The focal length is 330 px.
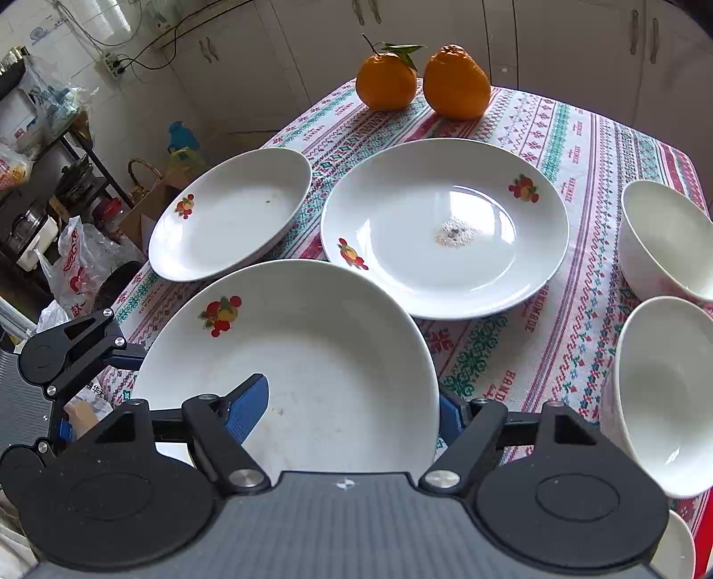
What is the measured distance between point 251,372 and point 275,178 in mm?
224

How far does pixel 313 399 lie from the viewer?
0.520 ft

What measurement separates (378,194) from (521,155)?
0.163m

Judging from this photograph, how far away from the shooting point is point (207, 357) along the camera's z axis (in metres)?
0.182

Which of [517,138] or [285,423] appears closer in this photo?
[285,423]

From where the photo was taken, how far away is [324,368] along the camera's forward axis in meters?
0.166

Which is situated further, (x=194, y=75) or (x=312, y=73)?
(x=194, y=75)

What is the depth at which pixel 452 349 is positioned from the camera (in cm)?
19.6

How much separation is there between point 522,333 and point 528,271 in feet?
0.132

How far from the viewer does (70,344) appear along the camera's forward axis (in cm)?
16.8

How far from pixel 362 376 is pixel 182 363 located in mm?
106

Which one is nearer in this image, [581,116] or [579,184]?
[579,184]

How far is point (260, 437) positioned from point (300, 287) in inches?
3.16

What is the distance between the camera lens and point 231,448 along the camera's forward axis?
0.066 meters

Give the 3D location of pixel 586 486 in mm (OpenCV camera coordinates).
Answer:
(47, 35, 45)

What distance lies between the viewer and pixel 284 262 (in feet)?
0.568

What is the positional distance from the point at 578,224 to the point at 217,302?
0.277m

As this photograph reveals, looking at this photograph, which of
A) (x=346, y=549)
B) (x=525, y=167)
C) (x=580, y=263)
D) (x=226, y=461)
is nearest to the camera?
(x=346, y=549)

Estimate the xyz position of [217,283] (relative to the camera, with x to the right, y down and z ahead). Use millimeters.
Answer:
(-74, -13, 182)

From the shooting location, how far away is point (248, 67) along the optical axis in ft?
3.737

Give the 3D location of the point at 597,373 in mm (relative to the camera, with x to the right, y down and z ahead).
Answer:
(157, 42, 160)

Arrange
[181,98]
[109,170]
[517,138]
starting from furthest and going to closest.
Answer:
[181,98], [109,170], [517,138]

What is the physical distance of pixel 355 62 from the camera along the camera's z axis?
93.9 cm
